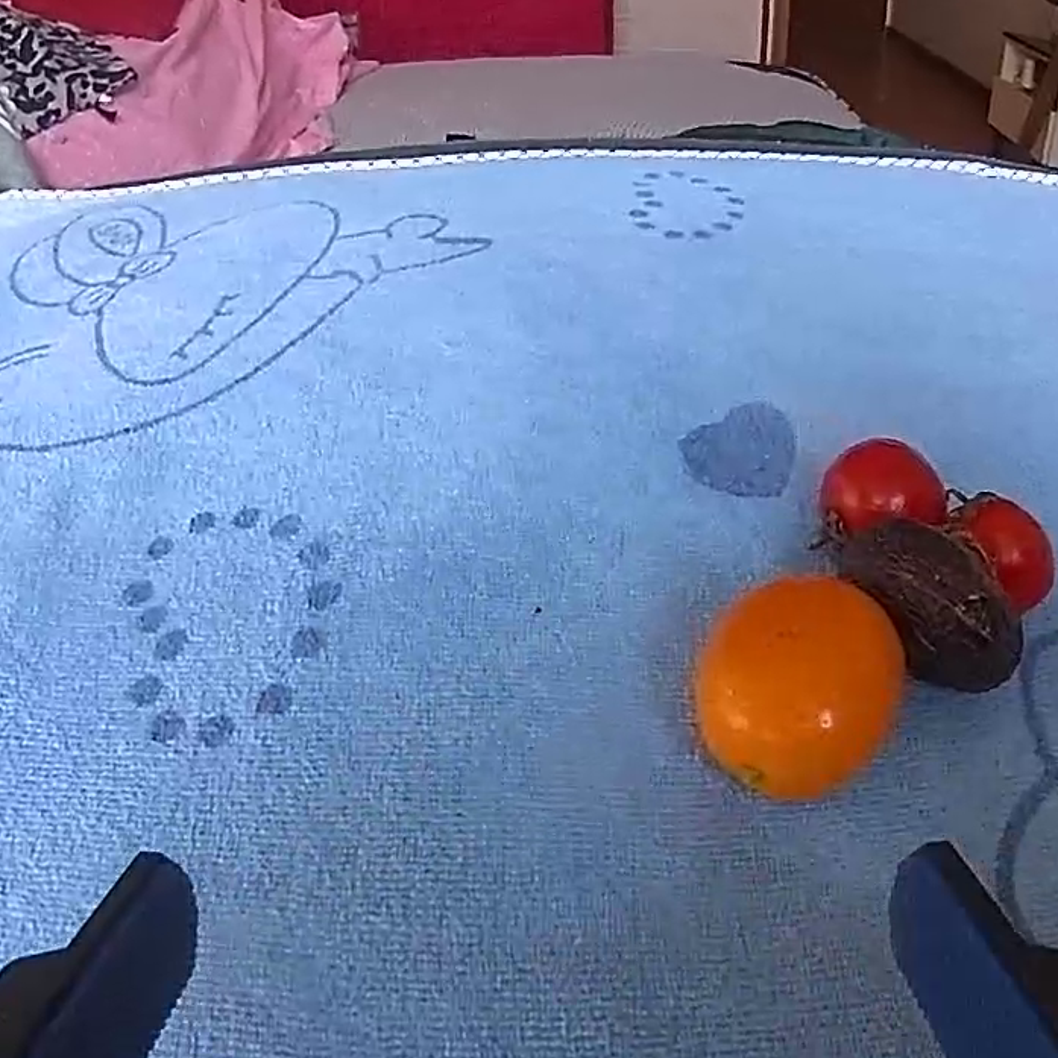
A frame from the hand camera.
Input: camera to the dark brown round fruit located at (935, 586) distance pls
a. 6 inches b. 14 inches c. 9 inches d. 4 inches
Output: a.
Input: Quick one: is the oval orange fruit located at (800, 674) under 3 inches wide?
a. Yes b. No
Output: a.
